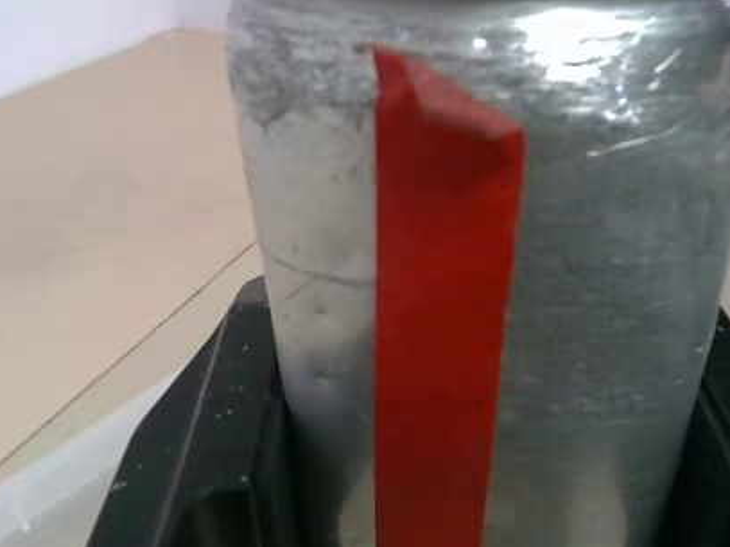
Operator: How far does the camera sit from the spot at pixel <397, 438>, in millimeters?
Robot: 60 mm
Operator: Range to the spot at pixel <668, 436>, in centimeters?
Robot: 6.3 cm
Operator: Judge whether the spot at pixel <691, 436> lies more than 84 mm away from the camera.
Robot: No
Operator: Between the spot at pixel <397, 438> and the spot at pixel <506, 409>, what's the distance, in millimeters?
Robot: 10 mm
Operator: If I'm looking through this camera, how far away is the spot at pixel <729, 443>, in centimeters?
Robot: 6.2 cm
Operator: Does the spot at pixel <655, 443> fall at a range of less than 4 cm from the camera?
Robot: No
